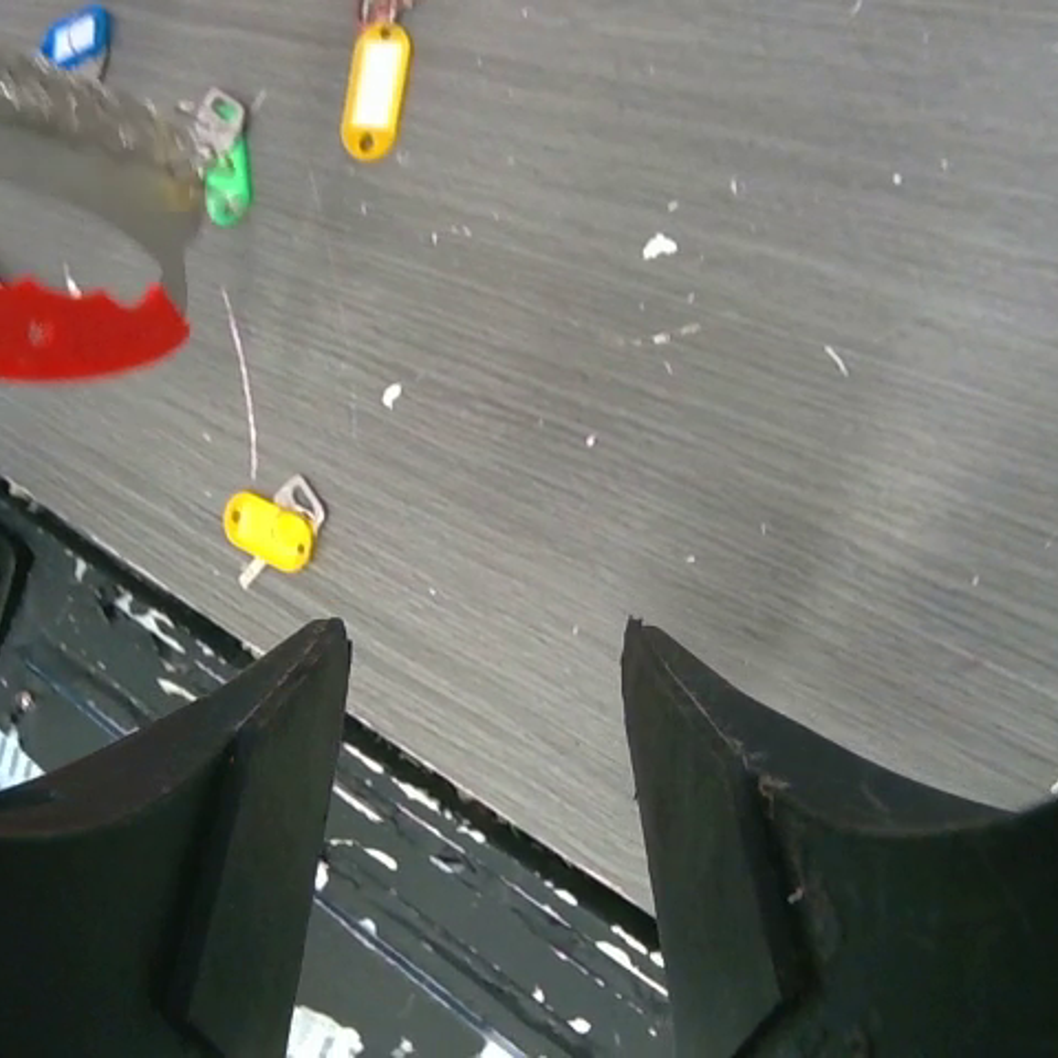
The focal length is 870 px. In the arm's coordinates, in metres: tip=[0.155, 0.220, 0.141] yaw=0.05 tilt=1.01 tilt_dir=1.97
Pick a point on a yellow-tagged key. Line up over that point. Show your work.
Yellow-tagged key: at (378, 87)
Spot straight below the gripper: (693, 613)
Gap right in the picture ≈ -0.109 m
Gap up in the picture ≈ 0.187 m
Picture right, in the arm's axes = (cos(yaw), sin(yaw)) = (cos(0.05), sin(0.05)) = (0.999, 0.050)
Picture up, in the arm's axes = (-sin(yaw), cos(yaw)) = (-0.050, 0.999)
Move = gap right × picture right + gap up × picture up = -0.109 × (0.999, 0.050) + 0.187 × (-0.050, 0.999) = (-0.118, 0.181) m
Goal = tip + move = (0.155, 0.220) + (-0.118, 0.181) = (0.037, 0.401) m
Length of the move = √((-0.118)² + 0.181²) = 0.216 m
Lined up before the move (within 0.02 m)? 0.216 ≥ 0.02, so no
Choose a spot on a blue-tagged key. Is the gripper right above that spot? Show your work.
Blue-tagged key: at (78, 38)
Spot straight below the gripper: (693, 613)
Gap right in the picture ≈ -0.273 m
Gap up in the picture ≈ 0.254 m
Picture right, in the arm's axes = (cos(yaw), sin(yaw)) = (cos(0.05), sin(0.05)) = (0.999, 0.050)
Picture up, in the arm's axes = (-sin(yaw), cos(yaw)) = (-0.050, 0.999)
Move = gap right × picture right + gap up × picture up = -0.273 × (0.999, 0.050) + 0.254 × (-0.050, 0.999) = (-0.285, 0.240) m
Goal = tip + move = (0.155, 0.220) + (-0.285, 0.240) = (-0.130, 0.460) m
Length of the move = √((-0.285)² + 0.240²) = 0.373 m
Lined up (within 0.02 m)? 0.373 ≥ 0.02, so no
